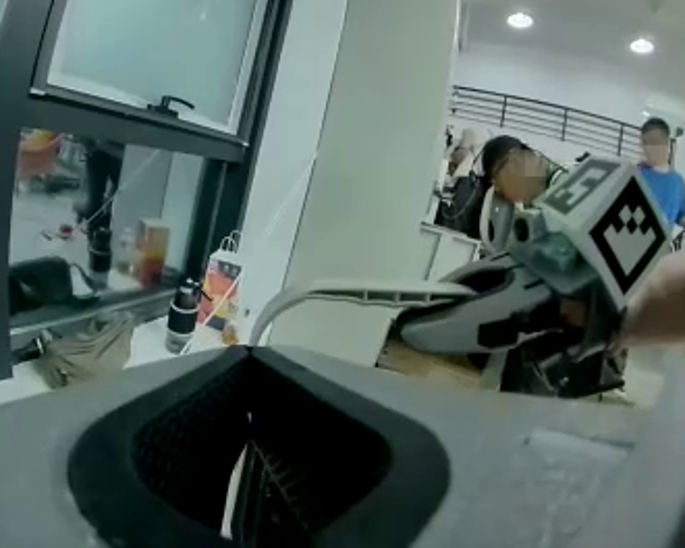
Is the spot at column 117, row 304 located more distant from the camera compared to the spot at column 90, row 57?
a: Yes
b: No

a

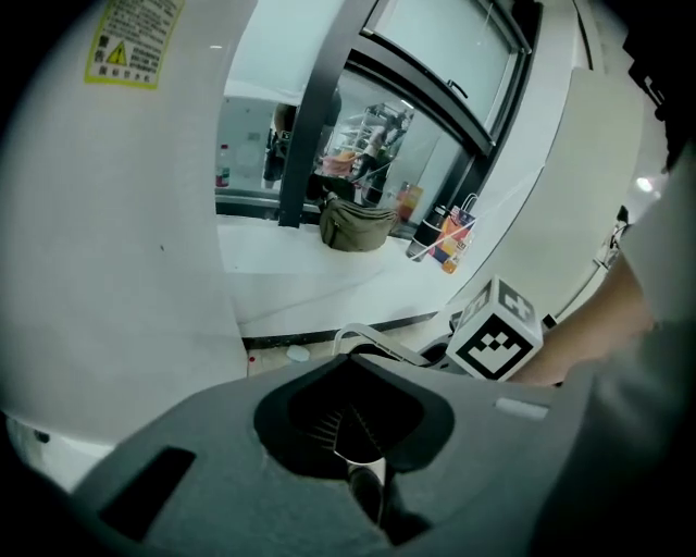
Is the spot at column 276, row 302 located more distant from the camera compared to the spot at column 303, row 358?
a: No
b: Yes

a

